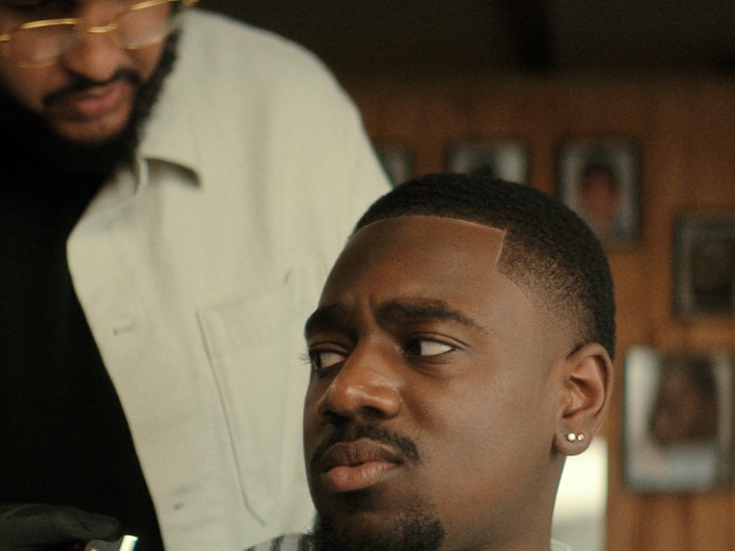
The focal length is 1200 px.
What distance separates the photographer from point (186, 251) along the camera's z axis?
137cm

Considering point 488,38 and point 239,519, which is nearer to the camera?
point 239,519

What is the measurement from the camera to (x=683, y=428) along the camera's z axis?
4128 mm

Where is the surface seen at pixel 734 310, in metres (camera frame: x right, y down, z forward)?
(1.29, 0.12, 4.14)

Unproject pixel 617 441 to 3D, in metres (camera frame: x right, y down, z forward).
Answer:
(0.88, 0.59, 4.18)

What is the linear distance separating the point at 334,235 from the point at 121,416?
31 centimetres

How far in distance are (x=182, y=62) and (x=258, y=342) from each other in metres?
0.37

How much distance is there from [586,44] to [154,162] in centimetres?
301

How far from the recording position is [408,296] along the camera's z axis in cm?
107

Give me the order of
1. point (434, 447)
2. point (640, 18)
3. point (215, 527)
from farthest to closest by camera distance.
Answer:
point (640, 18)
point (215, 527)
point (434, 447)

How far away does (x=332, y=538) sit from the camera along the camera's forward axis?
106cm

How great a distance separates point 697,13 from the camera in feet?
12.5

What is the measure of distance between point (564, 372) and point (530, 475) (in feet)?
0.34

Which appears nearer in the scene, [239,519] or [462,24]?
[239,519]

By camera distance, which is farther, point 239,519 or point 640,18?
point 640,18

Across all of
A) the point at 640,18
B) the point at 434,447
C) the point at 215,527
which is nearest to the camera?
the point at 434,447

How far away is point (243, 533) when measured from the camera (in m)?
1.35

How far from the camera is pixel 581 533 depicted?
333cm

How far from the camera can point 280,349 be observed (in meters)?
1.37

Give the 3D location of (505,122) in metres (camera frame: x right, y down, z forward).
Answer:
(0.50, -0.55, 4.31)

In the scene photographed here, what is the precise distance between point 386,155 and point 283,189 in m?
2.94

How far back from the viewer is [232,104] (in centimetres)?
147

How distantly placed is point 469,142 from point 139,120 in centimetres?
307
